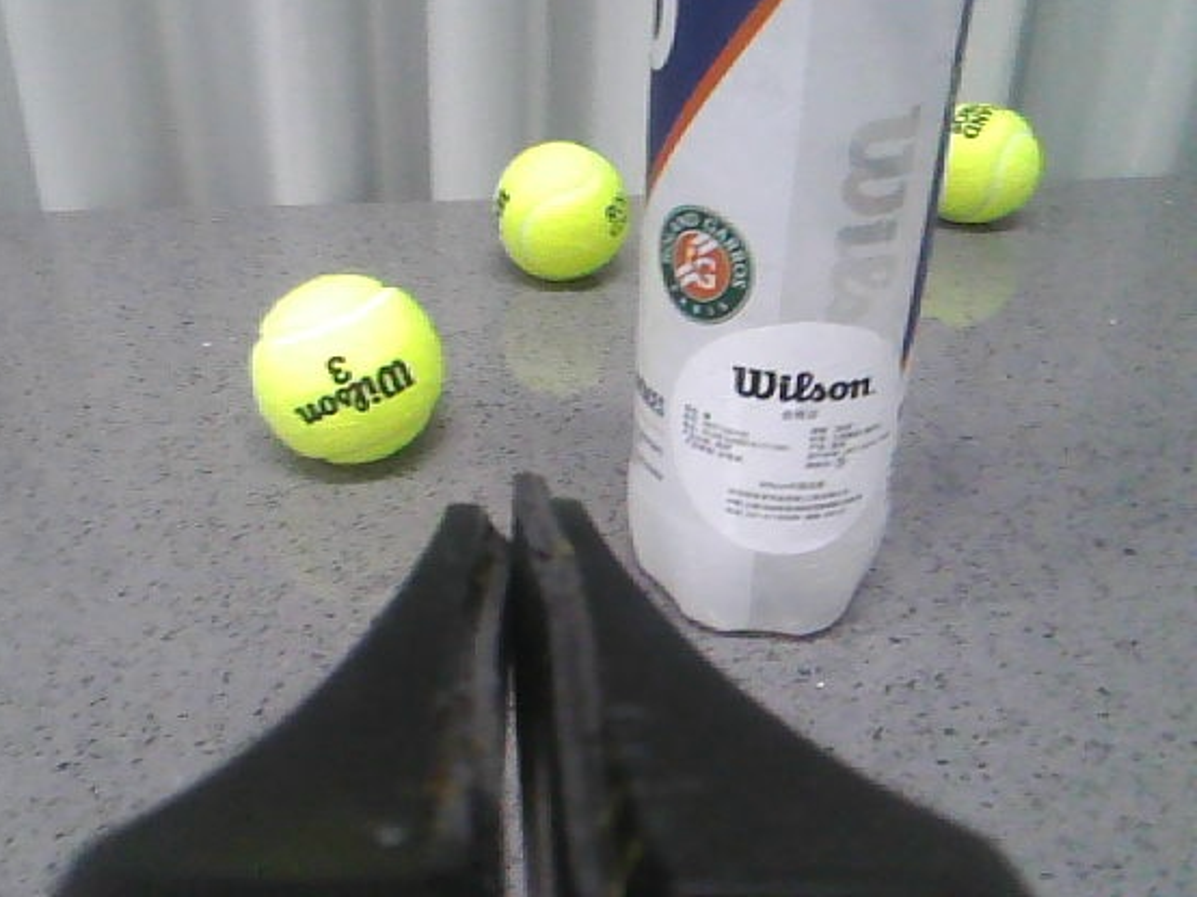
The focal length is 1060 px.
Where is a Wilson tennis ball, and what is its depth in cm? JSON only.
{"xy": [992, 145], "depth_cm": 57.1}
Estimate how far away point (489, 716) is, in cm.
8.0
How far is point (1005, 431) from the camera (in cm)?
40.8
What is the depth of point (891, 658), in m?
0.300
